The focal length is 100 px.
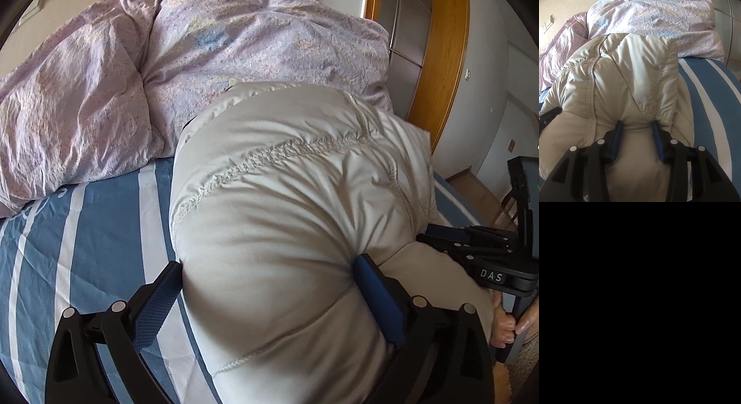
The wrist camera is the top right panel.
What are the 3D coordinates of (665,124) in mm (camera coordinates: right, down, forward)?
(31, 28, 111)

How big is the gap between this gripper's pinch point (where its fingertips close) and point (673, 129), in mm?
47

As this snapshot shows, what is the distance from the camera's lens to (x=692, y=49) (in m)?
0.268

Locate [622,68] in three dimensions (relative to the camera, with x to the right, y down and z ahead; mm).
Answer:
(-22, -41, 113)

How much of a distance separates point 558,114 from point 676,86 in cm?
17.3

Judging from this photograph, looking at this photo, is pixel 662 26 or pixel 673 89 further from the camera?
pixel 662 26

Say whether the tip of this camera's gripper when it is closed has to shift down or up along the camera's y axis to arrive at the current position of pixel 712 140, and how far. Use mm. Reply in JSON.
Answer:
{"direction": "down", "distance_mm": 30}

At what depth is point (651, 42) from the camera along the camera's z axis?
0.105 metres

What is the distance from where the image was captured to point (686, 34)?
23.0cm

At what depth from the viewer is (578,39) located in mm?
304

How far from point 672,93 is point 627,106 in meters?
0.056

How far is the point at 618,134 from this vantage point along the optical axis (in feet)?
0.301

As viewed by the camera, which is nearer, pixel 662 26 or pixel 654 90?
pixel 654 90

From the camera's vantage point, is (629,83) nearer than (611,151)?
No

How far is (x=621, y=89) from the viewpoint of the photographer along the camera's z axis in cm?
11.2

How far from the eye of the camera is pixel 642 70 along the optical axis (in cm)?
10.6

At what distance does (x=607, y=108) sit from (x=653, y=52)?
0.289ft

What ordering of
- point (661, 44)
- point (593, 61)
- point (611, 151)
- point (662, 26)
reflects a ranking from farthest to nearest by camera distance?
point (662, 26), point (593, 61), point (661, 44), point (611, 151)

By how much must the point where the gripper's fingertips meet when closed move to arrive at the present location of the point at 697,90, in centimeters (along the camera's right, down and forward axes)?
(13.6, -6.3, 6.5)

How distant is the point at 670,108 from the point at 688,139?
0.047 m

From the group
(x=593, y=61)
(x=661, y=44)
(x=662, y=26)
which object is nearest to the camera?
(x=661, y=44)

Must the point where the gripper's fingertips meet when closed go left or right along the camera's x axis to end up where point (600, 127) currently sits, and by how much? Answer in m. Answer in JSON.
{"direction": "left", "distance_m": 0.048}

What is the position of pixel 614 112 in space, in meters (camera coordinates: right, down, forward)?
(-0.032, 0.014, 0.114)

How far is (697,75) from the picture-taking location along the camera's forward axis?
22.6cm

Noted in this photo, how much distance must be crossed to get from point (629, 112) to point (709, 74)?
10.47 inches

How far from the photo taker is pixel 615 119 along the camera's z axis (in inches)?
4.58

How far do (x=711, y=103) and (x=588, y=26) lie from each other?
522mm
